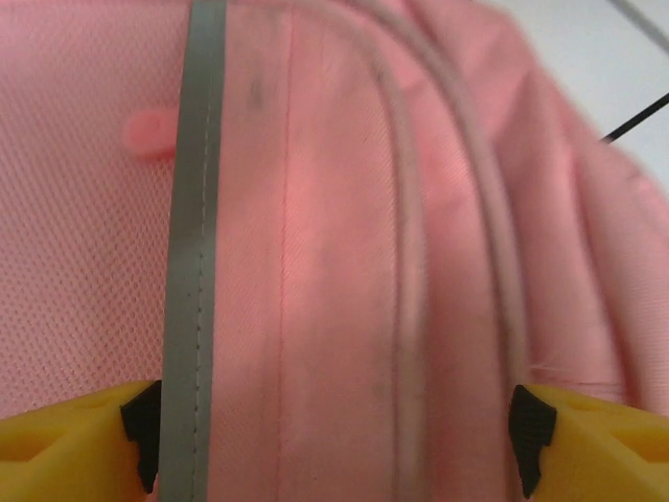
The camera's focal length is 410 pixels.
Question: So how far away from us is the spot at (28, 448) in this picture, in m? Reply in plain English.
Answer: Measured from the camera, the spot at (28, 448) is 0.071 meters away.

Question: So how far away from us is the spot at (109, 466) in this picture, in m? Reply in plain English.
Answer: Measured from the camera, the spot at (109, 466) is 0.071 meters away.

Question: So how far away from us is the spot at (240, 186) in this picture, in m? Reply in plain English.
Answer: Measured from the camera, the spot at (240, 186) is 0.100 meters away.

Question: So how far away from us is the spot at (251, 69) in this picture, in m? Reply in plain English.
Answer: Measured from the camera, the spot at (251, 69) is 0.105 meters away.

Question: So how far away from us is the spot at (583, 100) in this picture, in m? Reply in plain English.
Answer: Measured from the camera, the spot at (583, 100) is 0.192 meters away.

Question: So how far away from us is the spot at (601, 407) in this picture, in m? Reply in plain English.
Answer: Measured from the camera, the spot at (601, 407) is 0.079 meters away.

